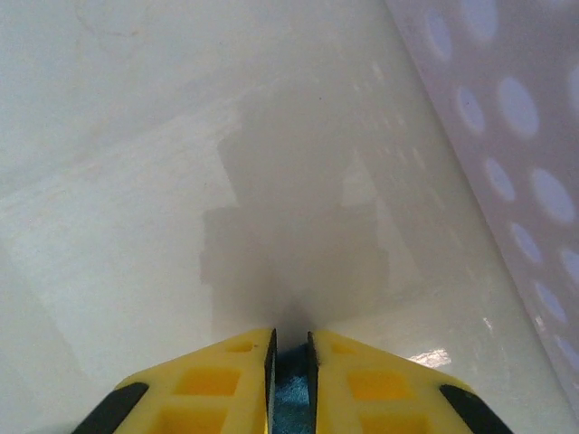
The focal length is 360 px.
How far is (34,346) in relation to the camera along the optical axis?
105 millimetres

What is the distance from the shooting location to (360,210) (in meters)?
0.092

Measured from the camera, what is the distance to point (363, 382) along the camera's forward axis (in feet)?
0.235

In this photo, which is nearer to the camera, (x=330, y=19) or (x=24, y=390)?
(x=330, y=19)

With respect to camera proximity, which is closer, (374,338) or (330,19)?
(330,19)

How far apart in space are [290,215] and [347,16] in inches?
1.93

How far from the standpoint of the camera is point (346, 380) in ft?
0.217

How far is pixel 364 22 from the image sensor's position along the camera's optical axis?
0.081 meters

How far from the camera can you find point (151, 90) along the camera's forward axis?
8.6 cm

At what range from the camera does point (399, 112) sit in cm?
8.6

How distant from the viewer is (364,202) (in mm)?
92

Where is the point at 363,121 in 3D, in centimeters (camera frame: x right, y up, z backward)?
(1.8, 2.3, -8.7)

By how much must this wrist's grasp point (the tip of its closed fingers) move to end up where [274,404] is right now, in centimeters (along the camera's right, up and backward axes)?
(-0.5, -2.0, -0.7)

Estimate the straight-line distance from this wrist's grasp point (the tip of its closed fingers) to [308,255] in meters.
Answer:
0.024

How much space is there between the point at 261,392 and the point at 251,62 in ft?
0.234

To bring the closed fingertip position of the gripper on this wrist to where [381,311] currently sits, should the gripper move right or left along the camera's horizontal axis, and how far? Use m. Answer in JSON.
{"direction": "right", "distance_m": 0.025}

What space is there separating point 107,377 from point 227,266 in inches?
2.08

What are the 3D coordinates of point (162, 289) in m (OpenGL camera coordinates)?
(-0.035, -0.020, -0.099)

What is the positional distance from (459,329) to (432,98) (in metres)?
0.064

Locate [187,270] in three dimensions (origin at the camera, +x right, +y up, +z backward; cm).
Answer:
(-2.7, -1.5, -9.8)

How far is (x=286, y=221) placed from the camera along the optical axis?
0.094 meters

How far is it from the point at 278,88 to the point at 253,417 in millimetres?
69

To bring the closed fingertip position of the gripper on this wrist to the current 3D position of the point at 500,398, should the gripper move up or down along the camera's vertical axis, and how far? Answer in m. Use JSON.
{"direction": "down", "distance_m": 0.021}

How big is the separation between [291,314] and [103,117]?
7.1 centimetres

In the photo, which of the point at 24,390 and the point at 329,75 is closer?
the point at 329,75
